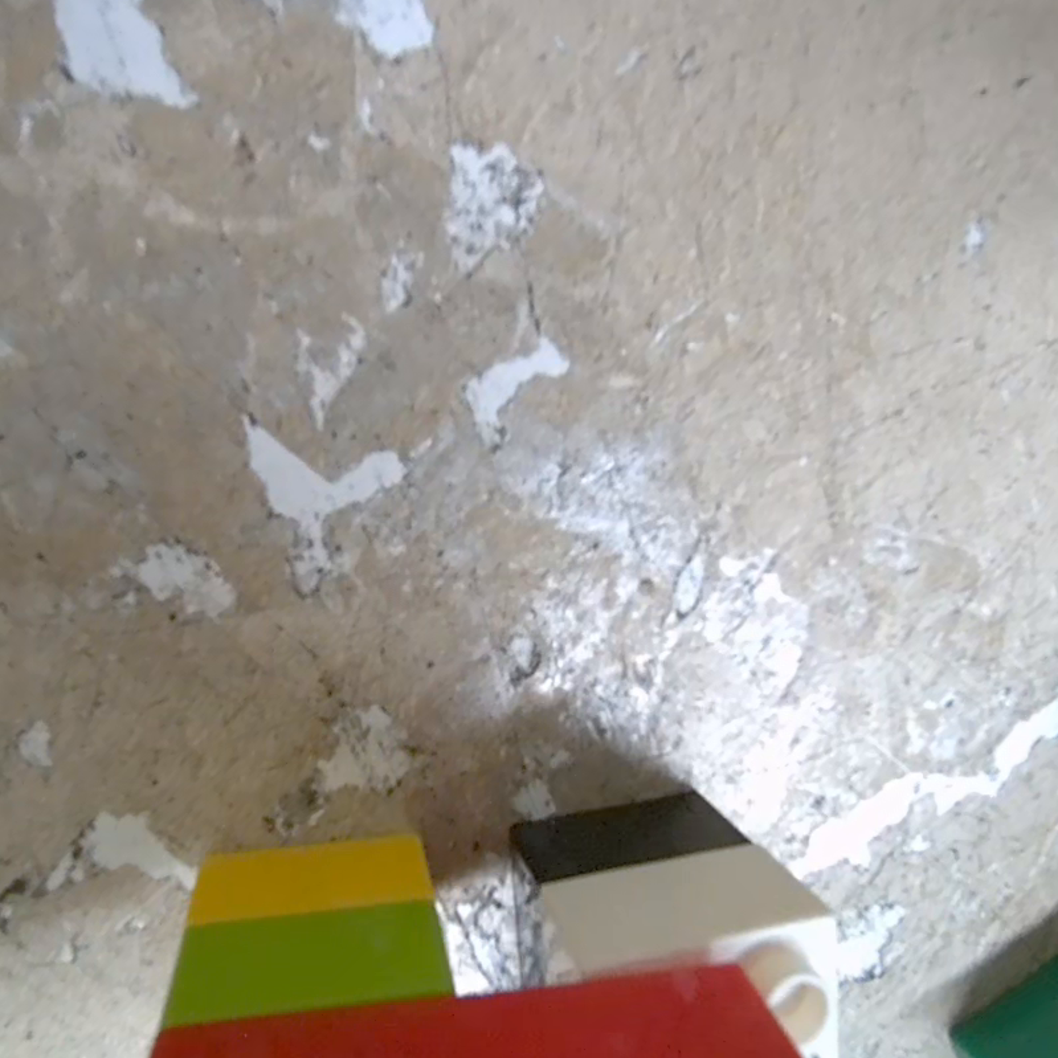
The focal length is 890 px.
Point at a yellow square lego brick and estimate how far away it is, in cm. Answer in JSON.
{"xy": [250, 885], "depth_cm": 11.8}
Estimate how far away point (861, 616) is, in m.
0.14
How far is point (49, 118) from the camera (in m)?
0.11
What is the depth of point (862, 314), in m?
0.13
